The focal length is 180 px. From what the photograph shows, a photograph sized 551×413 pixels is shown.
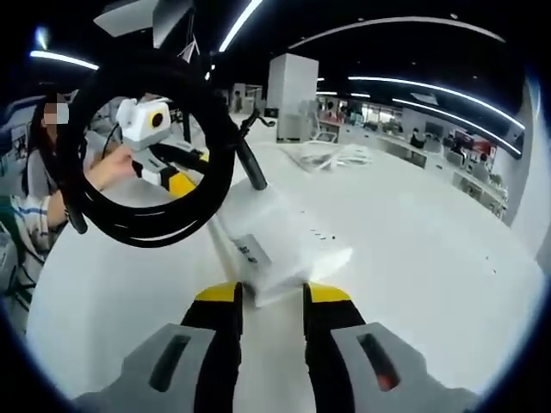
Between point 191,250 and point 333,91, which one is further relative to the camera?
point 333,91

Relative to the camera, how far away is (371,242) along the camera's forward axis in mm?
189

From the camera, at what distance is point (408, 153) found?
2.139 m

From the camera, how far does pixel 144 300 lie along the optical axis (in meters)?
0.101

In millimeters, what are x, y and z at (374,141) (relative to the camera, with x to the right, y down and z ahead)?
(1399, -902, 2129)

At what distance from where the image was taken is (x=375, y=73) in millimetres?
3291

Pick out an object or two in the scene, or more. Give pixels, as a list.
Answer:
- coiled cable (146,142)

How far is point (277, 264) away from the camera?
0.352ft

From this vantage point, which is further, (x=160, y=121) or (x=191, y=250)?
(x=160, y=121)

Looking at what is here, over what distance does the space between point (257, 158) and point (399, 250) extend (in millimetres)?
363

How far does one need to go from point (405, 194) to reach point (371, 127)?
3611 mm

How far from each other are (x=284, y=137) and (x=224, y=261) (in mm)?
4377

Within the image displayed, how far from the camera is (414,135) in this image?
1.999 meters

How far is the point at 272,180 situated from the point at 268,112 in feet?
14.471

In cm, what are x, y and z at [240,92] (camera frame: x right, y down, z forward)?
(-97.3, -336.9, 455.8)

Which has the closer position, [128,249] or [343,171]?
[128,249]

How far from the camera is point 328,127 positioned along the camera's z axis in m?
2.882

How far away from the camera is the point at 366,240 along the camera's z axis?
19.1cm
